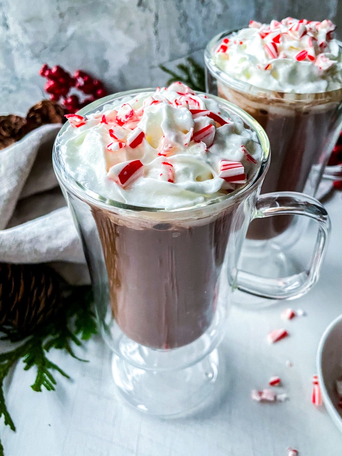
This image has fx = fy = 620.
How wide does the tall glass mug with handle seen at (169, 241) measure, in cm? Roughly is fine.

11 cm

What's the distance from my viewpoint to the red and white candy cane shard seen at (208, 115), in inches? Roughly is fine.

10 in

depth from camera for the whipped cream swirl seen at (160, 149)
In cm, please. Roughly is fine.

25 cm

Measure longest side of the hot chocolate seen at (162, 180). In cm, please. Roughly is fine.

11 cm

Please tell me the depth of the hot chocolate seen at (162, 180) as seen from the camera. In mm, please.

237 mm

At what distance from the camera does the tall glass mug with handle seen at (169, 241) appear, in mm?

253 mm

